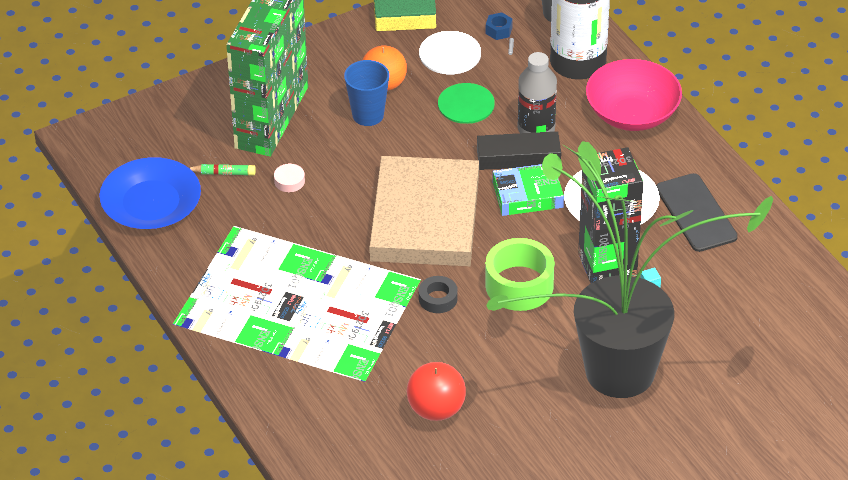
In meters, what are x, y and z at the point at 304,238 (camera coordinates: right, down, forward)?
(-0.175, -0.002, 4.060)

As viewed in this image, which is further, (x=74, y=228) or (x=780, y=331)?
(x=74, y=228)

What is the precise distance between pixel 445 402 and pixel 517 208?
16.80 inches

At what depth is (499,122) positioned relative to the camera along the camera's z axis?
422.7 cm

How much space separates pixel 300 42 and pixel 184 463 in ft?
2.88

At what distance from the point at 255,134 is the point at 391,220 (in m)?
0.27

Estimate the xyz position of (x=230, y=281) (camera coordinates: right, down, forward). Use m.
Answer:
(-0.280, 0.060, 4.001)

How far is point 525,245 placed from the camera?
398.3cm

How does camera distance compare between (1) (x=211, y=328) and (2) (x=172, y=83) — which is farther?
(2) (x=172, y=83)

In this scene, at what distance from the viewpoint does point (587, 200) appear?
3.91 metres

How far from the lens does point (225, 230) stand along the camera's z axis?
4072mm

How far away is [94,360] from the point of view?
15.960 ft

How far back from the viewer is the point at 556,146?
4149 mm

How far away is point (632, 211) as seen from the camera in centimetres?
389.1

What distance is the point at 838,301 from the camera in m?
3.96

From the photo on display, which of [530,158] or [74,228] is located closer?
[530,158]

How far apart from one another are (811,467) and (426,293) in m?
0.61
